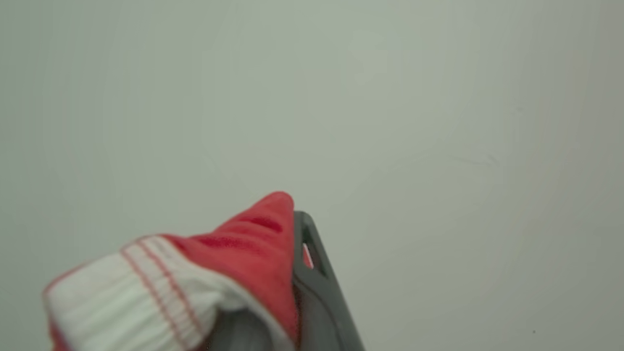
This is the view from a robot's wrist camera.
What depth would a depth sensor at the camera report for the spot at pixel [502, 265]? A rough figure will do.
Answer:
approx. 25 in
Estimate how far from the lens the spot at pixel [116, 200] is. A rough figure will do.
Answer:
approx. 23 in
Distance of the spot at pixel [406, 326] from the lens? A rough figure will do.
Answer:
approx. 24 in
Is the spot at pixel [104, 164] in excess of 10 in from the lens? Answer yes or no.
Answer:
yes
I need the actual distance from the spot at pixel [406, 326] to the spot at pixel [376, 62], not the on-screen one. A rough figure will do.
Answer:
approx. 19 in
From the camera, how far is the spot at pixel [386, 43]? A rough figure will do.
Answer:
approx. 26 in
